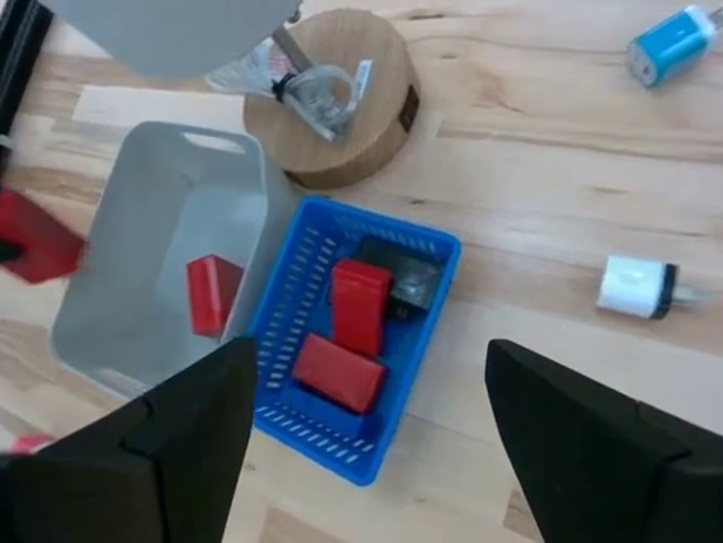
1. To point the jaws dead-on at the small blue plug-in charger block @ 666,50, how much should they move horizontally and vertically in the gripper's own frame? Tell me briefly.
19.1 centimeters right and 7.9 centimeters up, roughly.
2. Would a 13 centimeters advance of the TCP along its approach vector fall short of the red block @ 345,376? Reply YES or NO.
YES
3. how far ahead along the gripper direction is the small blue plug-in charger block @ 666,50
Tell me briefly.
The small blue plug-in charger block @ 666,50: 22.1 centimeters.
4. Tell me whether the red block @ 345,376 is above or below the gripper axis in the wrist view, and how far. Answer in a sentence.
Moving 12.6 centimeters down aligns it.
